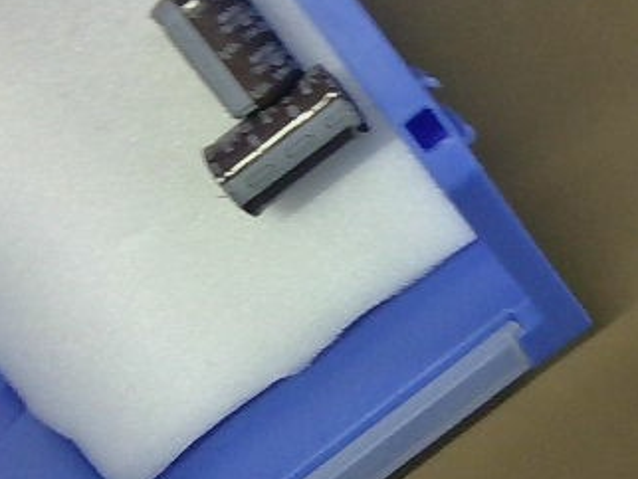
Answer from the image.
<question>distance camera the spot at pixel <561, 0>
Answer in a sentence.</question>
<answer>From where the picture was taken, the spot at pixel <561, 0> is about 36.2 cm away.</answer>
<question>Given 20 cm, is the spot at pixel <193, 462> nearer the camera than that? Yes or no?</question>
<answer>No</answer>
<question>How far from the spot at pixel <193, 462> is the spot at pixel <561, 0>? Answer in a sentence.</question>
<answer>As the crow flies, the spot at pixel <561, 0> to the spot at pixel <193, 462> is 23.4 cm.</answer>
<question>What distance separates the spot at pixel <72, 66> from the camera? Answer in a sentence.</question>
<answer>The range from the camera to the spot at pixel <72, 66> is 34.3 cm.</answer>
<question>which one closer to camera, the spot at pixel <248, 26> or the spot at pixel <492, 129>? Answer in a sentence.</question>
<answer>Of the spot at pixel <248, 26> and the spot at pixel <492, 129>, the lower depth value goes to the spot at pixel <248, 26>.</answer>
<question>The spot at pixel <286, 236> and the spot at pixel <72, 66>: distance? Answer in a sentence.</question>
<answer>Measured in 3D, the distance from the spot at pixel <286, 236> to the spot at pixel <72, 66> is 9.8 cm.</answer>
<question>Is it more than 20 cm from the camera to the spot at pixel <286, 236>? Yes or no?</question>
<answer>Yes</answer>
